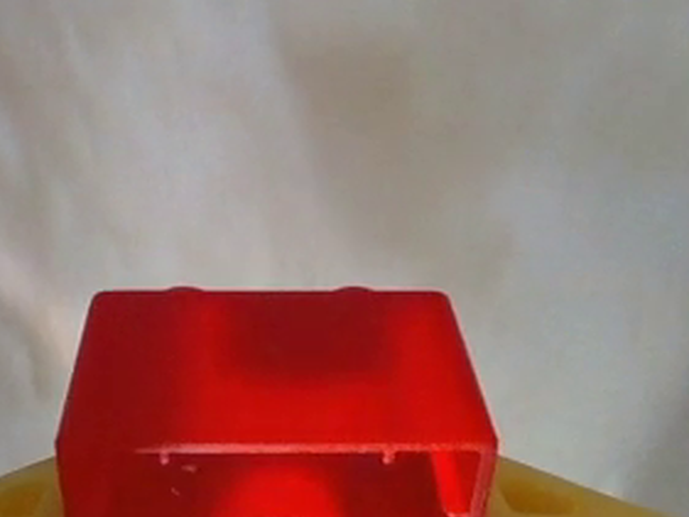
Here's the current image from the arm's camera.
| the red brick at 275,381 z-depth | 7.3 centimetres |
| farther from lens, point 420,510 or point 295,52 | Point 295,52 |
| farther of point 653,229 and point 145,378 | Point 653,229 |
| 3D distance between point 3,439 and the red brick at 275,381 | 13.9 centimetres |
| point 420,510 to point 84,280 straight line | 12.7 centimetres |
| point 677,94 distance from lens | 17.7 centimetres |
